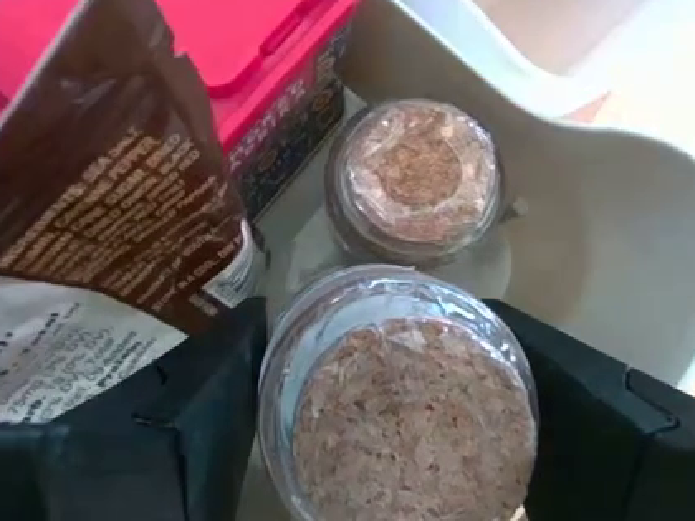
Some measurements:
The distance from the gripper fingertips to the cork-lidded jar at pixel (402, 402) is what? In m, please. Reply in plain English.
0.046 meters away.
